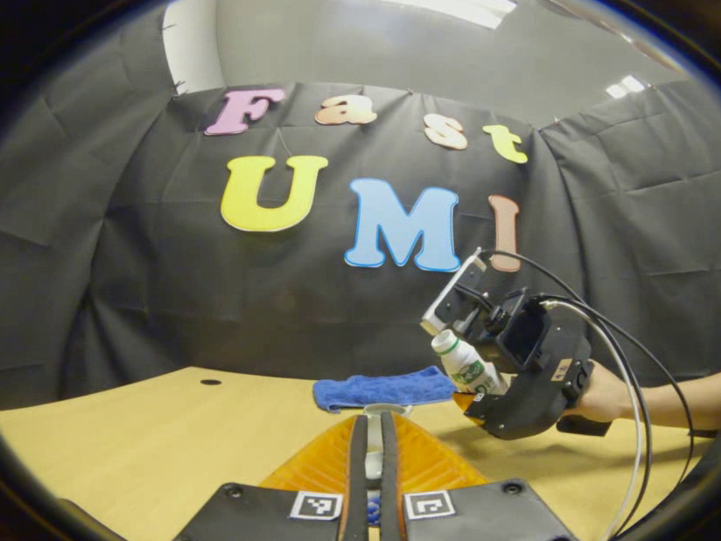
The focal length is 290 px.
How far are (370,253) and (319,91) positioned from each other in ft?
3.004

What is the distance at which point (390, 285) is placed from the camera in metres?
0.830

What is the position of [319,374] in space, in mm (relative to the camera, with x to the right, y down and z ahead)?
(-124, 345, 780)

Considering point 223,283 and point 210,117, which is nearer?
point 223,283

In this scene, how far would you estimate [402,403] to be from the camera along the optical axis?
555mm

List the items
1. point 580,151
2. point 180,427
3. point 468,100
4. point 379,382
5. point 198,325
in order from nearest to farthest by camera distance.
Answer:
point 180,427 < point 379,382 < point 198,325 < point 580,151 < point 468,100

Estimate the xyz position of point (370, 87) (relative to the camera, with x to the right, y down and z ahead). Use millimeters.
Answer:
(32, -1001, 1074)

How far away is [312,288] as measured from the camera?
0.806m

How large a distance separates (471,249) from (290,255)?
0.574 metres

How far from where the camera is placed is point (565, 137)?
0.951 m

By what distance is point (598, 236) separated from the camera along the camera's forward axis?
0.790m

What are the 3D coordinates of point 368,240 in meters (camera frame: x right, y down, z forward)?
(0.024, -0.103, 0.845)

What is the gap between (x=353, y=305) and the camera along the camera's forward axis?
81.1cm

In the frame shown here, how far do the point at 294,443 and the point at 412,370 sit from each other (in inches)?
20.70

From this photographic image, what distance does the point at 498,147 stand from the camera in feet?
3.361

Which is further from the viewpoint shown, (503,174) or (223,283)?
(503,174)

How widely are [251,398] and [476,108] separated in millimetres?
1580

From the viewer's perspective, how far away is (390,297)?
825mm

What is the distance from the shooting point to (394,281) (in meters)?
0.833

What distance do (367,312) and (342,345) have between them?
133mm

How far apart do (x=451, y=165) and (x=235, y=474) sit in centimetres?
114.3

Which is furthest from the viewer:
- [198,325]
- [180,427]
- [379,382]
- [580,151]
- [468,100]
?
[468,100]

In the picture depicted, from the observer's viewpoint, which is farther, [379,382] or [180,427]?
[379,382]
